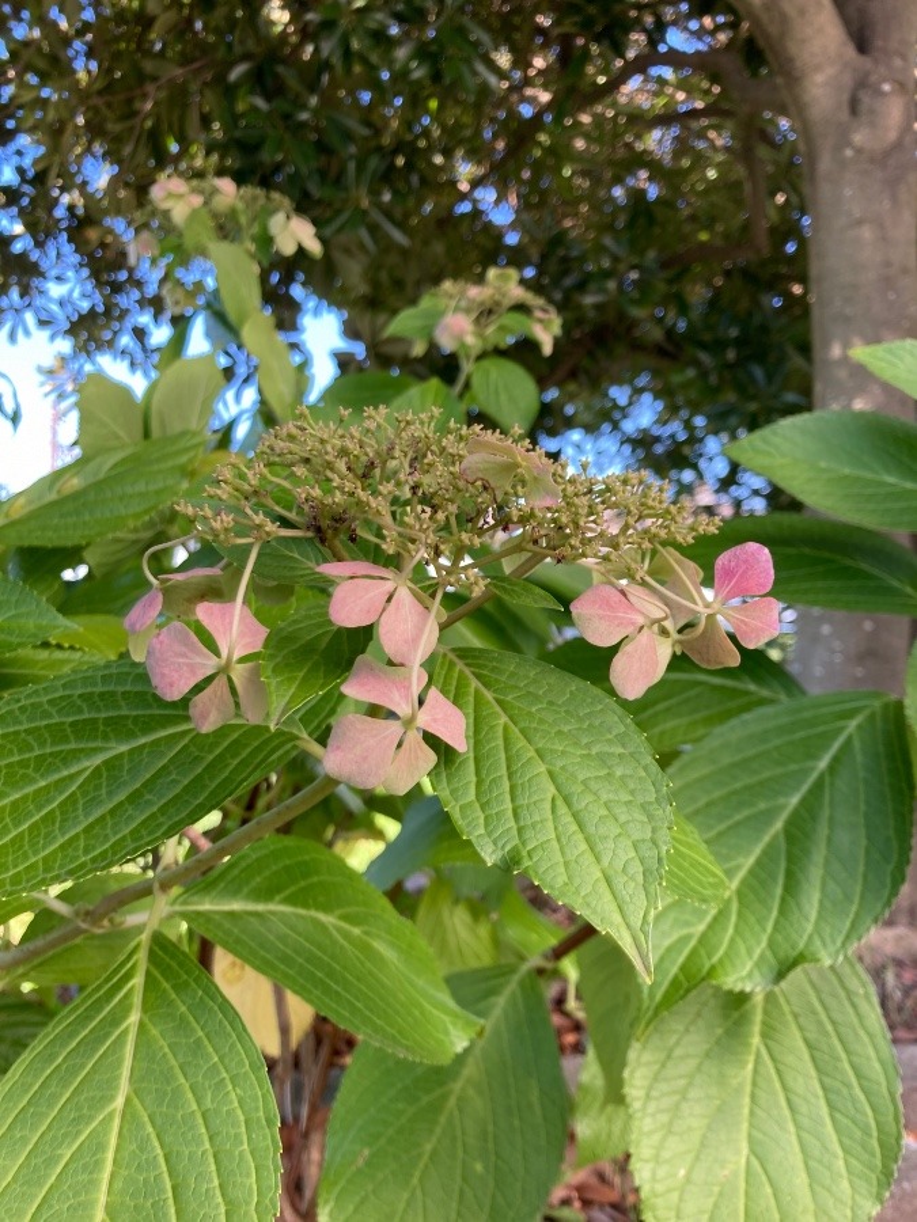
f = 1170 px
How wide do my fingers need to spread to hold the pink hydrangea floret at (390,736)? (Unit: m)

0.030 m

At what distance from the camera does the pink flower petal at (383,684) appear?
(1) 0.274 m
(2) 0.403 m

(1) 0.274 m

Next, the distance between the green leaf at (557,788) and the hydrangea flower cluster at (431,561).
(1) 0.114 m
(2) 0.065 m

(2) 0.065 m

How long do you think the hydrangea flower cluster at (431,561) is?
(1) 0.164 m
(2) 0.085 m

(1) 0.164 m

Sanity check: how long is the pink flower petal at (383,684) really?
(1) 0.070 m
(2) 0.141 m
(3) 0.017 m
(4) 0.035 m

(3) 0.017 m

